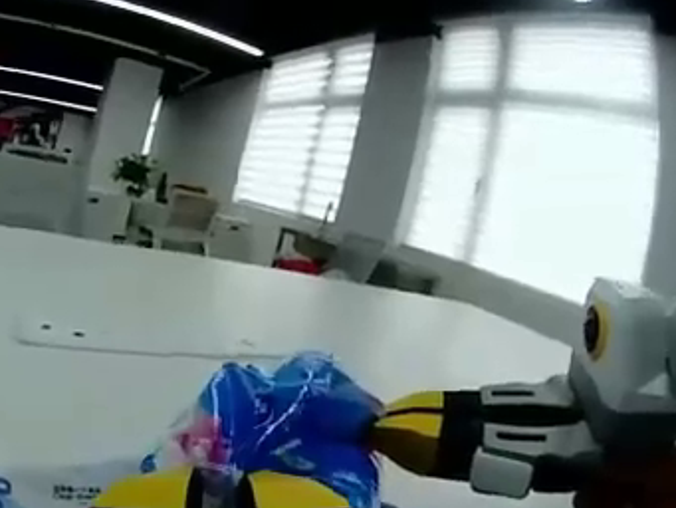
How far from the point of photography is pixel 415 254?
115.21 inches

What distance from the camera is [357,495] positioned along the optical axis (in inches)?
5.37

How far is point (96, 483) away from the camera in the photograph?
6.13 inches

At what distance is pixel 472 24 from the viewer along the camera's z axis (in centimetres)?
279.0

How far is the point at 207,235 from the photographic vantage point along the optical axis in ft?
10.32

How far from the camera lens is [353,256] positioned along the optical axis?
9.420 feet

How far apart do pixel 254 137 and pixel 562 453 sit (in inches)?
185.60

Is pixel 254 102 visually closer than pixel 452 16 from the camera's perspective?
No

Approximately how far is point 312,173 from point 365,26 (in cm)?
150.2

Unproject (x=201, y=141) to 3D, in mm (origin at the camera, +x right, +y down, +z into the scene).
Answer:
(-1751, -1500, 5187)

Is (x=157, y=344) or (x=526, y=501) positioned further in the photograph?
(x=157, y=344)

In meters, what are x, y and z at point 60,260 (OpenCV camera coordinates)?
(-0.436, 0.008, 0.560)

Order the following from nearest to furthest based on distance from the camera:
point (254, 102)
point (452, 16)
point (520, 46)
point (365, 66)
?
point (520, 46), point (452, 16), point (365, 66), point (254, 102)

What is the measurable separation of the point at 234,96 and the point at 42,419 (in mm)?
5209

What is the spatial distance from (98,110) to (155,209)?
3.00m

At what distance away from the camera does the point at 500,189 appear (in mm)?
2552

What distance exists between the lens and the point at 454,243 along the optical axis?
9.037 ft

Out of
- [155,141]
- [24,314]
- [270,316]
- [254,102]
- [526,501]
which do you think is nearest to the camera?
[526,501]

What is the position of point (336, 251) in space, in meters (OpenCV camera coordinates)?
(-0.014, -0.021, 3.015)

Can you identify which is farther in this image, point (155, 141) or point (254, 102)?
point (155, 141)

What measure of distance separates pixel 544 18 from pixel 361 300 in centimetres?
262.8

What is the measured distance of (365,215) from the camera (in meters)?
3.25

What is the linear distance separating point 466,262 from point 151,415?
2585 millimetres
